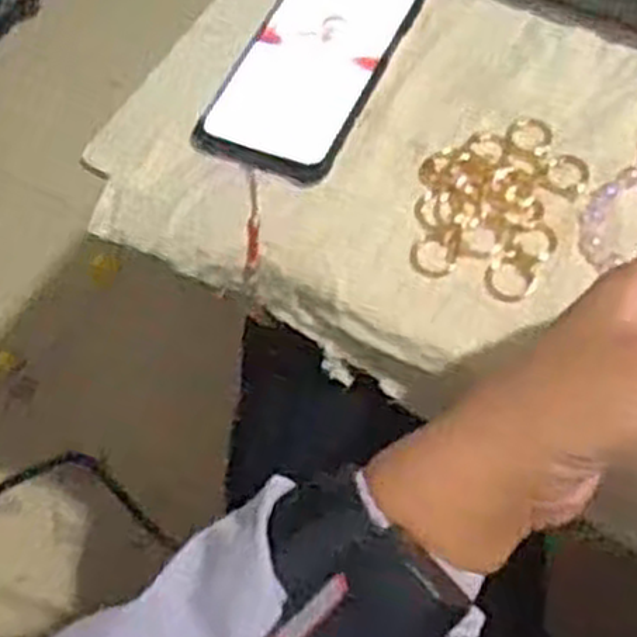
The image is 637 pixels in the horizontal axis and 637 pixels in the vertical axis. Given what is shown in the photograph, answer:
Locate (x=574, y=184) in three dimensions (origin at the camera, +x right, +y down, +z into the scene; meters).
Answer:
(0.124, -0.065, 0.498)

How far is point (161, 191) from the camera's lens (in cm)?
53.3

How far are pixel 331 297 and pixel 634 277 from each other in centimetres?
16.8

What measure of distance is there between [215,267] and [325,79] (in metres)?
0.111

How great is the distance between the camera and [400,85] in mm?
529

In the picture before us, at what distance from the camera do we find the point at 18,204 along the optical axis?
45.65 inches

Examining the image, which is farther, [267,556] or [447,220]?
[447,220]

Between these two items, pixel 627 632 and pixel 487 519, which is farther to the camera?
pixel 627 632

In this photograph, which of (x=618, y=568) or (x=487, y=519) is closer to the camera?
(x=487, y=519)

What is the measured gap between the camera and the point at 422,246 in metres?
0.496

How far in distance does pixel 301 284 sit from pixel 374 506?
0.176m

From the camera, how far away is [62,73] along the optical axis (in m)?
1.183

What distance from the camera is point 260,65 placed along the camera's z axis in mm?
536

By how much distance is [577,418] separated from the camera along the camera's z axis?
1.111ft

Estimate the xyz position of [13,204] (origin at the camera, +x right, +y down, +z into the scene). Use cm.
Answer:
(-33.5, -12.6, 116.3)

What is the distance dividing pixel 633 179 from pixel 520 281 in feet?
0.251

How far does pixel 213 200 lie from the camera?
516 millimetres

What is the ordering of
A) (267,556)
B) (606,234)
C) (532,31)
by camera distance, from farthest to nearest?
(532,31) → (606,234) → (267,556)

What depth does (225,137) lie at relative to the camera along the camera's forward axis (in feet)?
1.719

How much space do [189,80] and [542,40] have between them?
0.187m

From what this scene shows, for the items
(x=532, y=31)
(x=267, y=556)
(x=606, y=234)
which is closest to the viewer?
(x=267, y=556)

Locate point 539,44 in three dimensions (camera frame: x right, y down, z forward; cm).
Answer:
(11.7, -14.5, 54.0)

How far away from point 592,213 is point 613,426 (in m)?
0.179
